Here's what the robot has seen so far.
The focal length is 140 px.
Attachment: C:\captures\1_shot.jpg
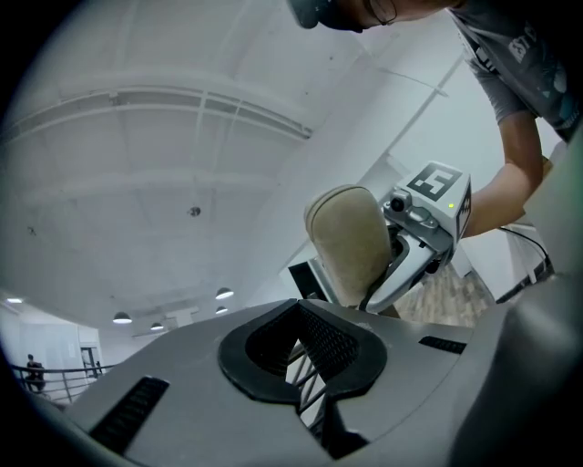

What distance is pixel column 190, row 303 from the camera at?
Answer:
It's roughly 4.80 meters from the lens.
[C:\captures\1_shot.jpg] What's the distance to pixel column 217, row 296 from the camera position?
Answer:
Pixel column 217, row 296 sits about 3.65 meters away.
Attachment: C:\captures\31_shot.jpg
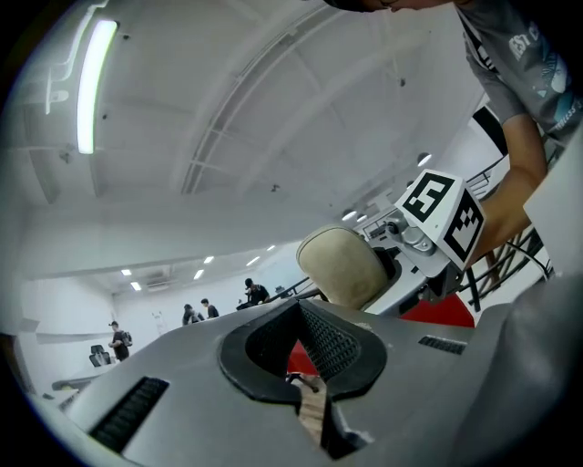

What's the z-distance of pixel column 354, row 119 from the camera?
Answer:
About 2.73 meters from the camera.
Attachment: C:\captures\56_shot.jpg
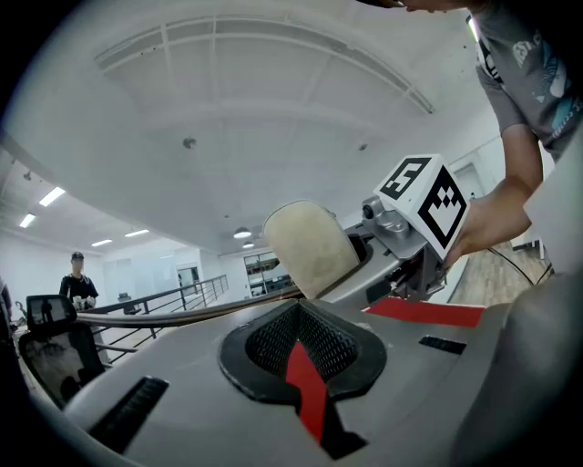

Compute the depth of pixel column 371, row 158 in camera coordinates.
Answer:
Close to 4.07 meters.
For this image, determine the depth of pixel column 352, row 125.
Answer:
Close to 2.73 meters.
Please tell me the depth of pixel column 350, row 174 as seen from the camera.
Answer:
Estimated at 4.93 meters.
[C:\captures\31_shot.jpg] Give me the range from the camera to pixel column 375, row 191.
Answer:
Maybe 6.06 meters.
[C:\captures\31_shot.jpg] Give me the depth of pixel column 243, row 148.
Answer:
The depth is 2.36 meters.
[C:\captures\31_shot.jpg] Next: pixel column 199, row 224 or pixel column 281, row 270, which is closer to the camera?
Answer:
Pixel column 199, row 224 is nearer.
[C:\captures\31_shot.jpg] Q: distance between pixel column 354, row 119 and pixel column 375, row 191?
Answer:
That's roughly 4.21 meters.
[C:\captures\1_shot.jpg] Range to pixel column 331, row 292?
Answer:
Pixel column 331, row 292 sits about 4.72 meters away.
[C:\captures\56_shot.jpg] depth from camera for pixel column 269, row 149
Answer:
It's 3.03 meters away.
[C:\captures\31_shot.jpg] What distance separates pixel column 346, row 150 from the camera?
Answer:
3.64 meters or so.
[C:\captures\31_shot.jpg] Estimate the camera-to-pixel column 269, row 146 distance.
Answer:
Its depth is about 2.63 meters.
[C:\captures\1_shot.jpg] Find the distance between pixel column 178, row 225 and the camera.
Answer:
Pixel column 178, row 225 sits about 2.61 meters away.
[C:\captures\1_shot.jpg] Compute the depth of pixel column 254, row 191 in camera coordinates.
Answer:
Its depth is about 3.01 meters.
